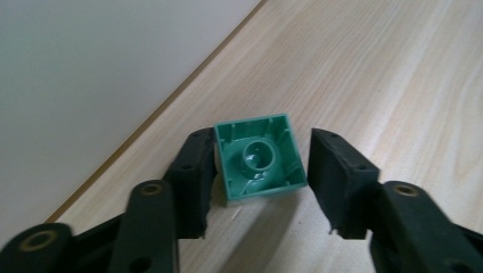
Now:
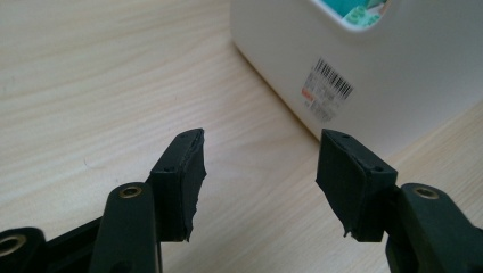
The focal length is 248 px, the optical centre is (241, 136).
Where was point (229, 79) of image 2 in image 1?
out of view
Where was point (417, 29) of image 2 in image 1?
out of view
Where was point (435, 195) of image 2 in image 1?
on the gripper
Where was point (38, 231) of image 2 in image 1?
on the gripper
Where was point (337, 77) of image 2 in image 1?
out of view
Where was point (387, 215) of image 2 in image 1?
on the gripper
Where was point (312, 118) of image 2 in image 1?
out of view
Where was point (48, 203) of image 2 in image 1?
out of view
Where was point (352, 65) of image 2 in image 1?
out of view
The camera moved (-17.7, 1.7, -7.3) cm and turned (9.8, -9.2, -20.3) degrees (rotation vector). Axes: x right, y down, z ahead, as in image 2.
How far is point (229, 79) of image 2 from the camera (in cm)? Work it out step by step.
Match in image 1: out of view, so can't triangulate
Estimated depth ≈ 20.2 cm
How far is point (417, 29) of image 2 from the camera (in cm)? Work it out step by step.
Match in image 1: out of view, so can't triangulate
Estimated depth ≈ 8.6 cm
